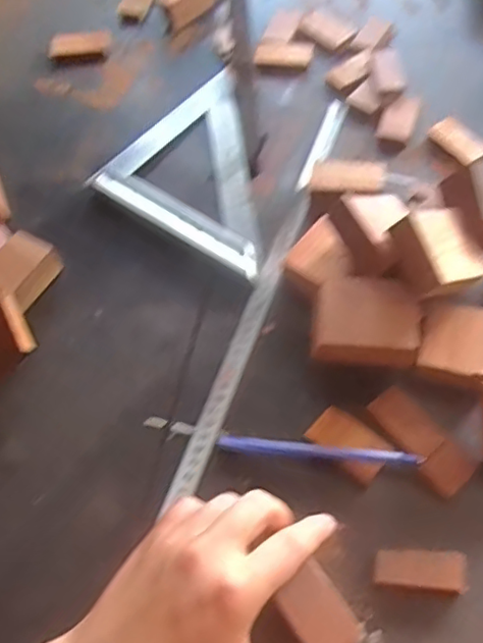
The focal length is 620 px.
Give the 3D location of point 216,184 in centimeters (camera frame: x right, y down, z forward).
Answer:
(-2.1, -12.1, 55.6)

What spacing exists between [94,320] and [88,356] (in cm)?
3.1

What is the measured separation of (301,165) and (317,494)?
29.6cm

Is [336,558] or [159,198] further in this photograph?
[159,198]

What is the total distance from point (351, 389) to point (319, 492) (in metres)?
0.076

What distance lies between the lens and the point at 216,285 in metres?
0.496

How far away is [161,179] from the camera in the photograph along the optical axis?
567 millimetres

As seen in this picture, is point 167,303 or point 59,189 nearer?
point 167,303

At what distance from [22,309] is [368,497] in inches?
11.67

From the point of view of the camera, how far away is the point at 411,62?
1.995 ft

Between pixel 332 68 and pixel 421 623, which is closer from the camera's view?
pixel 421 623

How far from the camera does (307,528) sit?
0.344 meters

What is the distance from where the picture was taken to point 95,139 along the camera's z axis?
58.9 cm

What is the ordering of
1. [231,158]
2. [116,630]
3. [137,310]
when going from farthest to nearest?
1. [231,158]
2. [137,310]
3. [116,630]

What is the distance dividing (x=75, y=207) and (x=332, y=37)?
1.038 feet

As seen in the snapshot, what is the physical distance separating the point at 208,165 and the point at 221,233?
0.086 m

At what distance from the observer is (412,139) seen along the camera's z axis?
56.6 cm

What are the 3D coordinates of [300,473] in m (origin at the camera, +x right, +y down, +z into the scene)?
(0.040, 0.104, 0.417)

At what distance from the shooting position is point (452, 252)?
413 millimetres

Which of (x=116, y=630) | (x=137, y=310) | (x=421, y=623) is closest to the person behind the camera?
(x=116, y=630)

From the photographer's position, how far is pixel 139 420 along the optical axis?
1.500ft

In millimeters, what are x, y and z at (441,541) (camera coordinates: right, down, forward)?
(131, 145, 390)

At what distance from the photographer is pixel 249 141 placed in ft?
1.903
